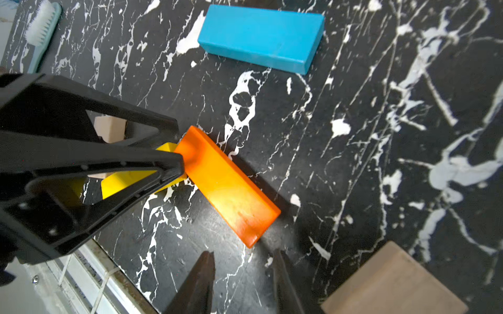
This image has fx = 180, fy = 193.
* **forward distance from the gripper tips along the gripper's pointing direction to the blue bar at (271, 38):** 77 mm
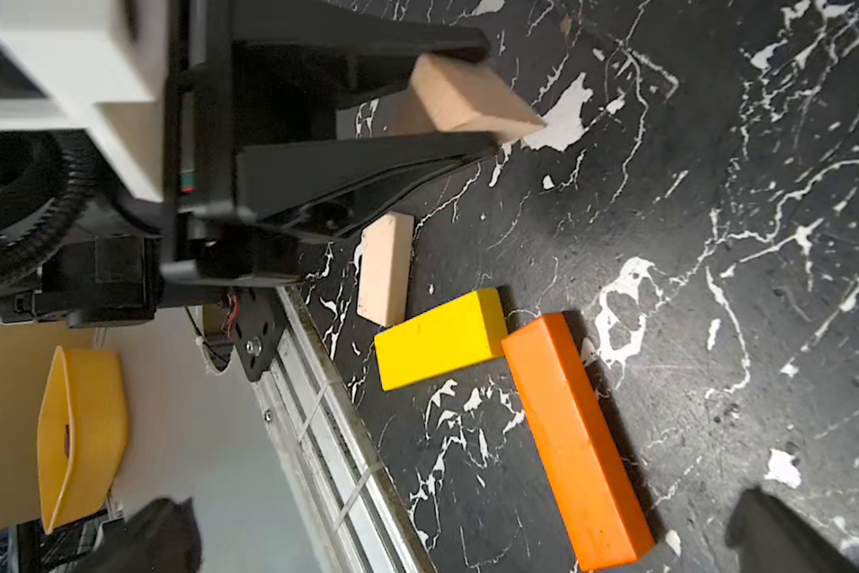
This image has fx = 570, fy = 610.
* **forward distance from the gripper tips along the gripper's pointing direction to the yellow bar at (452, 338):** 160 mm
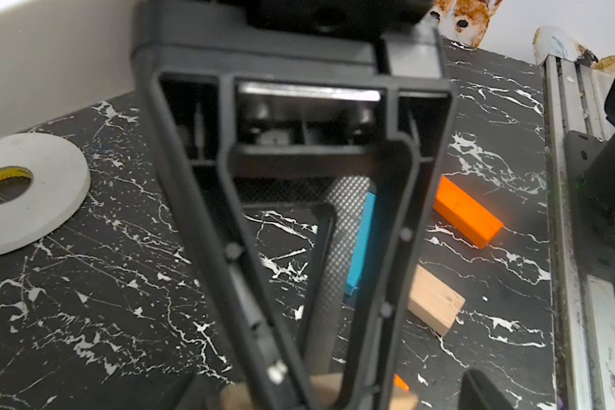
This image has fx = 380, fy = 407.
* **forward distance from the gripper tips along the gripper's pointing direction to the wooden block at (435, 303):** 151 mm
